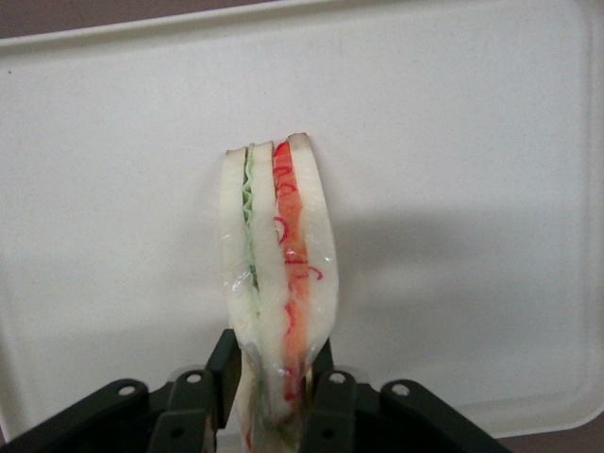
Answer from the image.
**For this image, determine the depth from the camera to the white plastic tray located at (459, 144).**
205 mm

